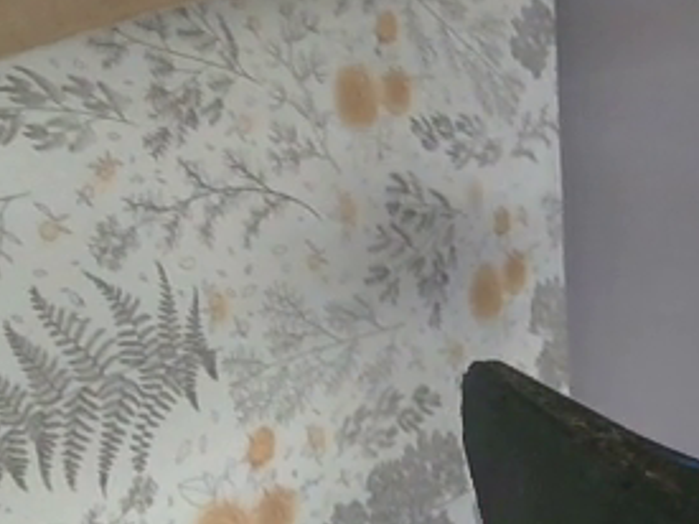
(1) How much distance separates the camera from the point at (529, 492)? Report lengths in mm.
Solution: Depth: 127 mm.
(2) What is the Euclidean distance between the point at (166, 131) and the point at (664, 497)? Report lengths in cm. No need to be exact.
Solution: My estimate is 40 cm.
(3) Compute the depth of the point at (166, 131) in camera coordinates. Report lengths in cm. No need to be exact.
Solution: Estimated at 47 cm.
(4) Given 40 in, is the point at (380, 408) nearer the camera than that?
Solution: Yes
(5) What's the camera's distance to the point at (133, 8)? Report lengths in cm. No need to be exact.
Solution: It's 24 cm away.
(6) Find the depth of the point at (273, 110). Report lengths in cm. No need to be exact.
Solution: It's 53 cm away.
